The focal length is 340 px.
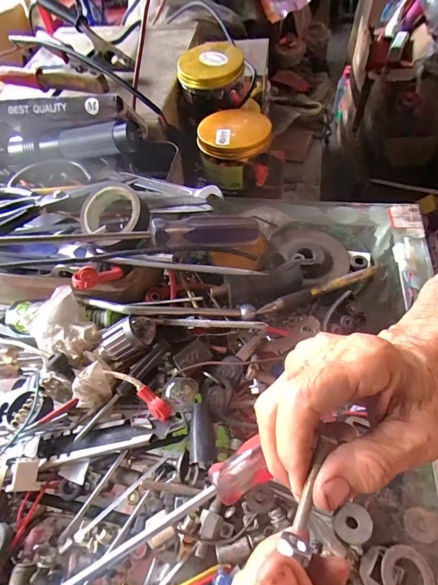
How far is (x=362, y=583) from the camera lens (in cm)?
20.2

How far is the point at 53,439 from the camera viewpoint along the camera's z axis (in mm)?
245

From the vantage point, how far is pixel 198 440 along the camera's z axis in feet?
0.766

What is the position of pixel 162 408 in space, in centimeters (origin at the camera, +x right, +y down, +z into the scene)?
(-4.0, 8.3, 23.7)

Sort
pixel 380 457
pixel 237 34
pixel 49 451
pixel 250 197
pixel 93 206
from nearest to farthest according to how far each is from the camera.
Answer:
pixel 380 457
pixel 49 451
pixel 93 206
pixel 250 197
pixel 237 34

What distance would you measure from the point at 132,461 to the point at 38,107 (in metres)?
0.344

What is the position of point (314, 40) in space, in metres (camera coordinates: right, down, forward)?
(0.236, -0.626, 0.893)

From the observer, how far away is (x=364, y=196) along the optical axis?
151.3 cm

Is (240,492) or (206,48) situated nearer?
(240,492)

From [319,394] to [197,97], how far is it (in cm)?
42.5

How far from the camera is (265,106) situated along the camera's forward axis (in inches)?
26.27

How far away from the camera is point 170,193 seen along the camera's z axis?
0.323m

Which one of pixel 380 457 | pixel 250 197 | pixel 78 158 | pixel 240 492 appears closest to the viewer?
pixel 380 457

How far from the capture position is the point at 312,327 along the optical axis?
29.2 centimetres

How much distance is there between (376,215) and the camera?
39.4 centimetres

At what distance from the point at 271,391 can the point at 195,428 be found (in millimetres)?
91

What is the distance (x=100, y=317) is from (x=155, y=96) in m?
0.299

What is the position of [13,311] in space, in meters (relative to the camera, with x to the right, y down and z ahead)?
(-0.181, 0.017, 0.292)

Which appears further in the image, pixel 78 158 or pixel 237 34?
pixel 237 34

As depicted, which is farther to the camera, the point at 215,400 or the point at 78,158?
the point at 78,158

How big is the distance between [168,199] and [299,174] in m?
0.375

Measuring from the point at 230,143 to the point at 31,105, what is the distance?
205mm

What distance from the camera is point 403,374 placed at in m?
0.160
